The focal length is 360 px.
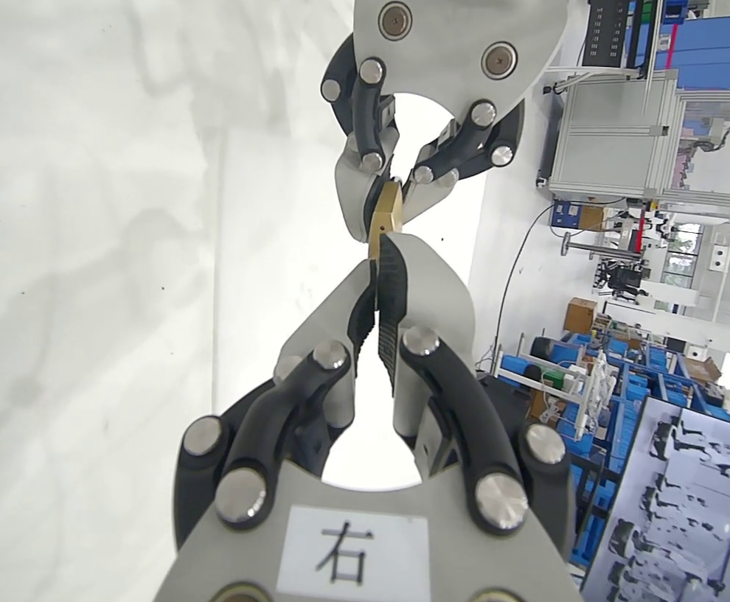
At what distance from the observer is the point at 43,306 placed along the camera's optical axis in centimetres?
15.8

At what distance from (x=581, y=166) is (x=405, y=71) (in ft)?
10.447

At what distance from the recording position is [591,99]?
8.318ft

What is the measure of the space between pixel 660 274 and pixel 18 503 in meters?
7.607

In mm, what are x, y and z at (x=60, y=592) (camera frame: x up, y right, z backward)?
(-179, -184, -202)

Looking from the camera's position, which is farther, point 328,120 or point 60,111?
point 328,120

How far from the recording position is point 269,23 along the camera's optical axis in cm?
19.3

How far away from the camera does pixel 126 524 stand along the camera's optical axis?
22.3 cm

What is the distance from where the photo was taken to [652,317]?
19.352 ft

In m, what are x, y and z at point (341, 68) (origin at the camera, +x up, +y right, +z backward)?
(0.091, -0.009, -0.126)

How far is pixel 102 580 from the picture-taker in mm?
221

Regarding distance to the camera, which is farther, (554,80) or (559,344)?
(559,344)

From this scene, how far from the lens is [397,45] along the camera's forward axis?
0.366ft

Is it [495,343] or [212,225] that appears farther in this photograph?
[495,343]

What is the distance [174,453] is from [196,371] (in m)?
0.058

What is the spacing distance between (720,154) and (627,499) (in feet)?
8.105

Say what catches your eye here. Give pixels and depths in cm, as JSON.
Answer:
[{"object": "tabletop", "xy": [27, 179], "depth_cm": 13.8}, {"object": "padlock", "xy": [386, 218], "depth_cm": 13.7}]

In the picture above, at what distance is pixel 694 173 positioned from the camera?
2.444m
